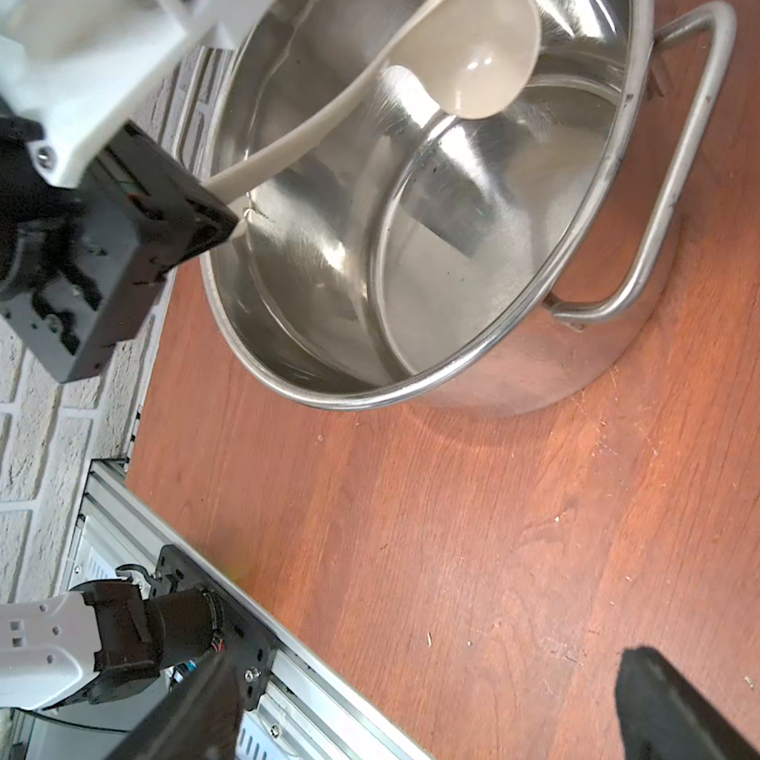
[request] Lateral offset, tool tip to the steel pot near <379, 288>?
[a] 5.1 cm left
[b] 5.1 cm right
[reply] a
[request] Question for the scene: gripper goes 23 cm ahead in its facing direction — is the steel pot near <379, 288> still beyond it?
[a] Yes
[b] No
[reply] a
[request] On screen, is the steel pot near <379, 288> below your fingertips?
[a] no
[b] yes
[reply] a
